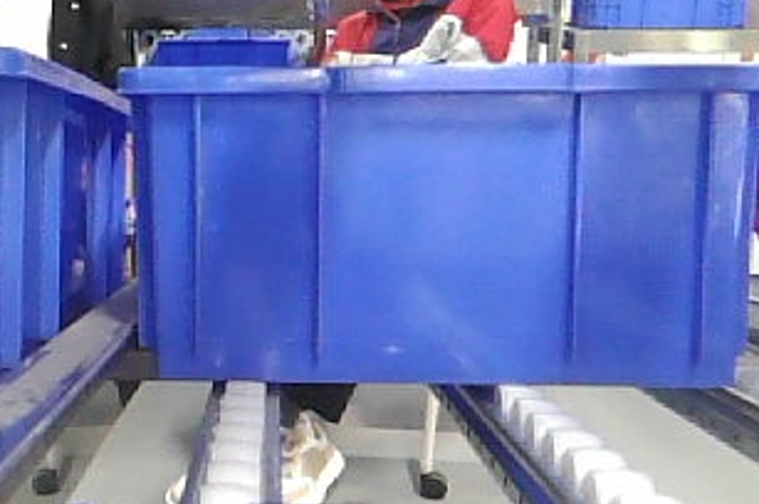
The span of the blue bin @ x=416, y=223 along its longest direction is 326 mm.
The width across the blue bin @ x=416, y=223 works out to 172 mm.
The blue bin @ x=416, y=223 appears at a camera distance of 667 mm.
